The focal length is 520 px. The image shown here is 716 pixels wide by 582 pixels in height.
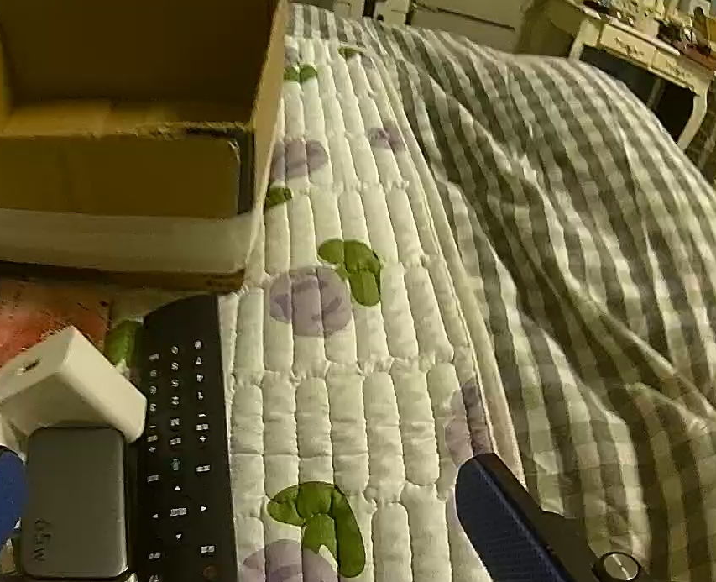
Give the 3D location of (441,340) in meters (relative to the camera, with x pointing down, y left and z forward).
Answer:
(0.023, -0.040, 0.244)

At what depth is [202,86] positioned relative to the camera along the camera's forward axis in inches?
14.12

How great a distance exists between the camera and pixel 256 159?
0.210 metres

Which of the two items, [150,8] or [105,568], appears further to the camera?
[150,8]

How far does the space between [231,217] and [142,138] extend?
0.185ft

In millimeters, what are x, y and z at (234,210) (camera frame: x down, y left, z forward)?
(-36, 54, 223)

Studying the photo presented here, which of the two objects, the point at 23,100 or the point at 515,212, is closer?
the point at 515,212

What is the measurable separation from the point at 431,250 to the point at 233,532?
0.590 feet

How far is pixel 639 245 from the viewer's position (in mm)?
257

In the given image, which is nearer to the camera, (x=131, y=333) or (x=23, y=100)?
(x=131, y=333)

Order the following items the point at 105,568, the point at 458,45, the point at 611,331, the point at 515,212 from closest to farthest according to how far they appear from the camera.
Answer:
the point at 105,568
the point at 611,331
the point at 515,212
the point at 458,45

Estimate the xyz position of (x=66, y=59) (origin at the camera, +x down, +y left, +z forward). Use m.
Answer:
(-0.181, 0.212, 0.320)

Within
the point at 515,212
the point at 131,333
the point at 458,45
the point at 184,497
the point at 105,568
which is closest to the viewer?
the point at 105,568

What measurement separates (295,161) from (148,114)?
12.6 cm

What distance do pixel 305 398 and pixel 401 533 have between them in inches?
2.93

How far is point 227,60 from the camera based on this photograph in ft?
1.128

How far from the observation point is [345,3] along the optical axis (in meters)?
1.579

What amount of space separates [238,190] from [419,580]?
0.174 m

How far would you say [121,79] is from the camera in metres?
0.344

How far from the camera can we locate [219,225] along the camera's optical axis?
22.8cm

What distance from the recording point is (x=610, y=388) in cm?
21.4

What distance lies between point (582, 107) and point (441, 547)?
0.297 m

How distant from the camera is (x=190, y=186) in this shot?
206 mm
